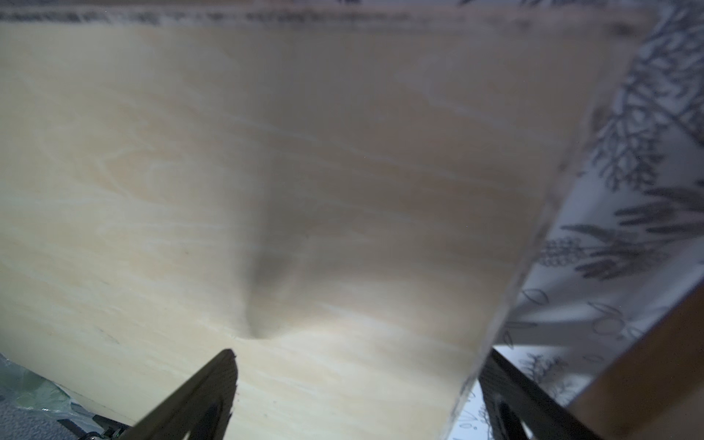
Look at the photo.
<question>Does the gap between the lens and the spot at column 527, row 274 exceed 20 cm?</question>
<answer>no</answer>
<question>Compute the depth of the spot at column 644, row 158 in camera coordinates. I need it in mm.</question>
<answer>60 mm</answer>
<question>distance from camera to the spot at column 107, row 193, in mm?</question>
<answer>85 mm</answer>
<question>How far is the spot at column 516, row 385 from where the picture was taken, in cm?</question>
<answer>7.7 cm</answer>
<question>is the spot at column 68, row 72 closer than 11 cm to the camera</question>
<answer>yes</answer>
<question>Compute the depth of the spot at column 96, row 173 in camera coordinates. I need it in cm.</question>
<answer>8.1 cm</answer>
